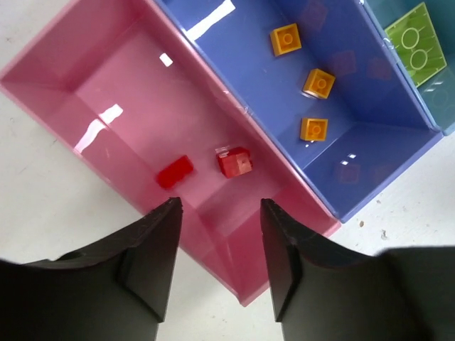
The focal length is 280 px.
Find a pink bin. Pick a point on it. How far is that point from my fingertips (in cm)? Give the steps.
Where the fingertips would meet: pixel (218, 204), depth ≈ 14.9 cm
Pink bin: pixel (111, 77), depth ≈ 18.6 cm
Forward = object depth - fingertip depth = 18.6 - 14.9 = 3.7 cm
Right of the fingertips ≈ -7.4 cm
Down from the fingertips ≈ -8.1 cm
Total distance = √(forward² + right² + down²) = √(3.7² + (-7.4)² + (-8.1)²) = 11.6 cm
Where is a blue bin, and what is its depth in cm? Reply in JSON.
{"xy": [381, 128], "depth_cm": 19.2}
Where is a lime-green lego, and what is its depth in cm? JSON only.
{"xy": [413, 37], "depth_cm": 18.7}
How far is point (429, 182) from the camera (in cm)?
24.8
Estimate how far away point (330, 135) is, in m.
0.220
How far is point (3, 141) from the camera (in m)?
0.188
